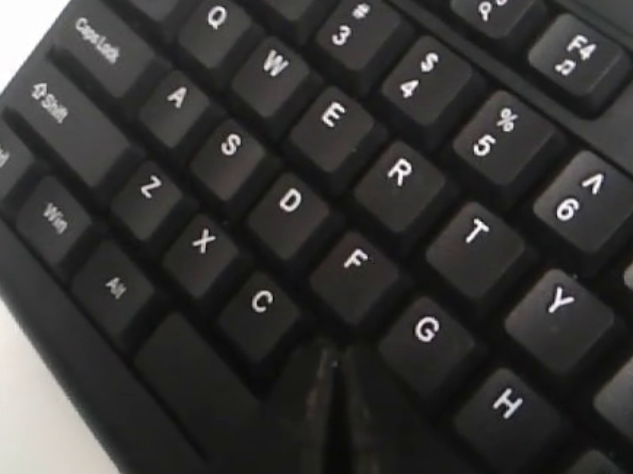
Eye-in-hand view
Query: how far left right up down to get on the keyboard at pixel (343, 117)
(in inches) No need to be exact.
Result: 0 right, 2 up
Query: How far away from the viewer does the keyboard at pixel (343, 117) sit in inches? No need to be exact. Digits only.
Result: 6
